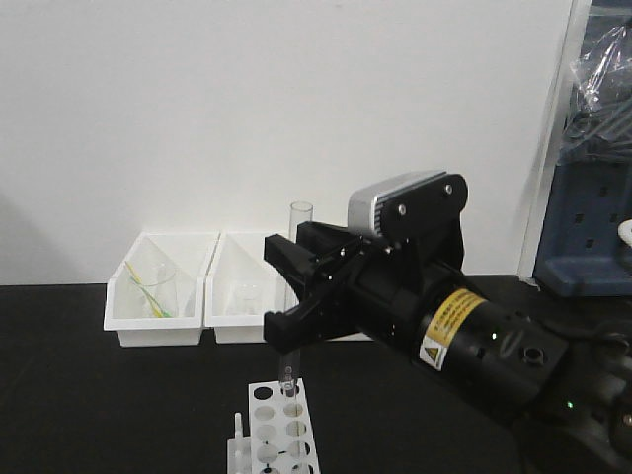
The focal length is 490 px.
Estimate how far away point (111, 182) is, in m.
0.93
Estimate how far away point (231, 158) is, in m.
0.91
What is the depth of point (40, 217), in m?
0.95
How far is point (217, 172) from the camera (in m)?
0.92
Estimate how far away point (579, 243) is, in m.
0.99
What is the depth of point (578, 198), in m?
0.94
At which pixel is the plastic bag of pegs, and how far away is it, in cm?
(598, 115), 81.7 cm
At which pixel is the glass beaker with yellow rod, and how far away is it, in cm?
(158, 282), 98.5 cm
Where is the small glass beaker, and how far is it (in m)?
(248, 296), 0.944 m
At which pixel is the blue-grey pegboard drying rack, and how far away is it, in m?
(581, 254), 0.994 m
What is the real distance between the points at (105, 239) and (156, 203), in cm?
14.0
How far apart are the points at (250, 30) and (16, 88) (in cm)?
41.9
